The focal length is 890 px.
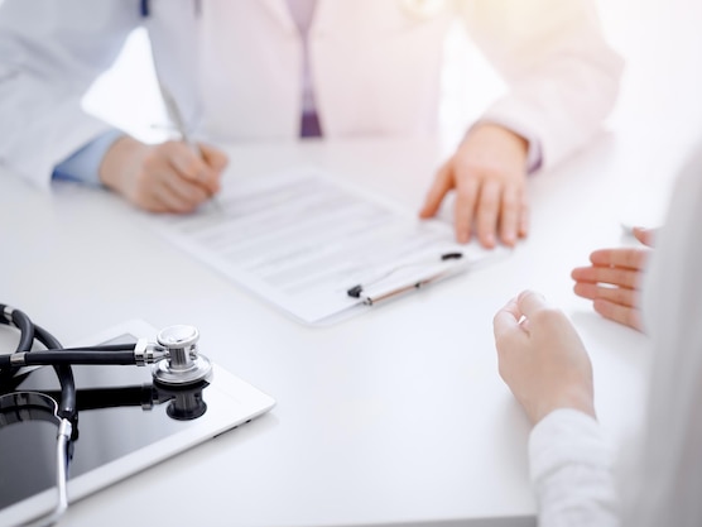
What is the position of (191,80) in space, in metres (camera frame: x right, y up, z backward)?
(-0.25, 0.28, -1.37)

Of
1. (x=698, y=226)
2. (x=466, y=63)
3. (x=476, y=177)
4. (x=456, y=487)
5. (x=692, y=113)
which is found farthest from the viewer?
(x=466, y=63)

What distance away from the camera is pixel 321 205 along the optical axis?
1.08 m

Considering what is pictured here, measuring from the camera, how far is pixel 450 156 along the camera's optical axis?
3.88 ft

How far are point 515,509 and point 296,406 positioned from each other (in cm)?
19

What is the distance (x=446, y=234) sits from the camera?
101 cm

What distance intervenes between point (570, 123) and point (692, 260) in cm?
77

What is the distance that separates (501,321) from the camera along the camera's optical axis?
2.51 ft

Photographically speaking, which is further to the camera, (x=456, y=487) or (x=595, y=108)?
(x=595, y=108)

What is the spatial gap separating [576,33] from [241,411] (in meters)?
0.85

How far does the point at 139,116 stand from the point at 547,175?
94cm

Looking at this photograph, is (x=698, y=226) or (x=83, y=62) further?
(x=83, y=62)

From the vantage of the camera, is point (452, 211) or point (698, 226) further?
point (452, 211)

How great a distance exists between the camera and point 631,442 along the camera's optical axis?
0.52 m

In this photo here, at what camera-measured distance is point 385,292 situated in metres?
0.86

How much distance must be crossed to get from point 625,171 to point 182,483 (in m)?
0.78

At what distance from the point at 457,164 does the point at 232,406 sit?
1.67ft

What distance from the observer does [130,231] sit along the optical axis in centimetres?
101

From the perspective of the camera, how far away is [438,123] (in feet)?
5.01

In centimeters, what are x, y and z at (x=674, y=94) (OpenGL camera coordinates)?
(52, 27, -143)

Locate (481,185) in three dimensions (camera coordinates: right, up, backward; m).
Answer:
(0.16, 0.09, -1.05)

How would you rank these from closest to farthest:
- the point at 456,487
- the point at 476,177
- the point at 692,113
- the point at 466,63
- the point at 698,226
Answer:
1. the point at 698,226
2. the point at 456,487
3. the point at 476,177
4. the point at 692,113
5. the point at 466,63

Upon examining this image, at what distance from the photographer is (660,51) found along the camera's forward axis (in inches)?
59.2
